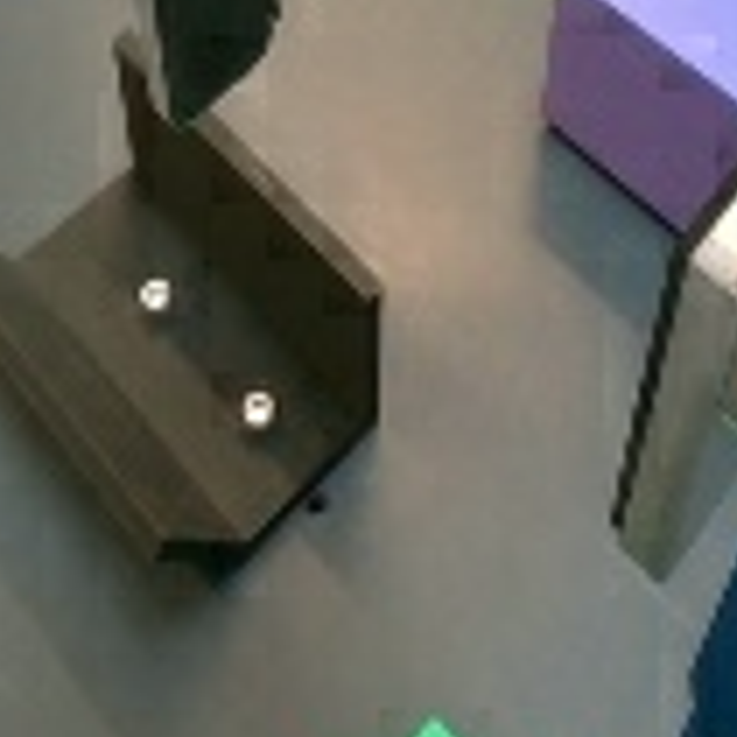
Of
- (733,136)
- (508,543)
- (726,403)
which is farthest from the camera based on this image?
(733,136)

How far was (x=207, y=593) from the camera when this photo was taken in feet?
1.068

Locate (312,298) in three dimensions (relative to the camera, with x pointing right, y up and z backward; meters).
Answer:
(-0.017, 0.016, -0.339)

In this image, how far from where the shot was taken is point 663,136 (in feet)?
1.251

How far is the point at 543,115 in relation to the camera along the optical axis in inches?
16.71

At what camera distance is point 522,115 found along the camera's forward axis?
0.426 meters

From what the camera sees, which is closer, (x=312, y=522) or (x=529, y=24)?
(x=312, y=522)

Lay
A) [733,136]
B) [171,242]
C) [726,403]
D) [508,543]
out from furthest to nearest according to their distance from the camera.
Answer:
[171,242] > [733,136] > [508,543] > [726,403]

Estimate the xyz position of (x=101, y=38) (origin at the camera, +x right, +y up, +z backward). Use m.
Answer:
(-0.106, 0.098, -0.445)

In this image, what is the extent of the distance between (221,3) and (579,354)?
217 millimetres

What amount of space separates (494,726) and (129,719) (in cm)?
10.4

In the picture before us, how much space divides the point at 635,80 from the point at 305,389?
0.455ft

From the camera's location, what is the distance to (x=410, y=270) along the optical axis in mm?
388

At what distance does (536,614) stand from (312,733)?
0.072m

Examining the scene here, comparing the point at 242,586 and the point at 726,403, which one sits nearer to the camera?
the point at 726,403

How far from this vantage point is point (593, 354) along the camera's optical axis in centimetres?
37.2

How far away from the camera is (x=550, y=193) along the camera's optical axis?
40.8 centimetres

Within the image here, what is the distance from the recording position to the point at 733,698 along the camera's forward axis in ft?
0.794

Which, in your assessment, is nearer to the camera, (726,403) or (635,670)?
(726,403)

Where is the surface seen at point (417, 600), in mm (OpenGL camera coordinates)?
(15, -52, -325)

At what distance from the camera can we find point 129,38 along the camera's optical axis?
1.214ft

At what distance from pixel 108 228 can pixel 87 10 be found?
0.101 metres

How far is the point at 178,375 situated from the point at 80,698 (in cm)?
8.6
